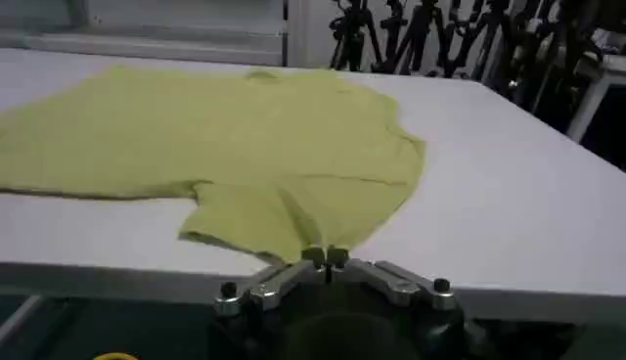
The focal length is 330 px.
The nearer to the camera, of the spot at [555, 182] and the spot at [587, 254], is the spot at [587, 254].
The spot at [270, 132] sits 16.0 in from the camera.
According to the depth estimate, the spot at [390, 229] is 10.4 in from the camera.
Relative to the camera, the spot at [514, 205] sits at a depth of 12.0 in.
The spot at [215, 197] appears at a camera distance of 10.8 in.
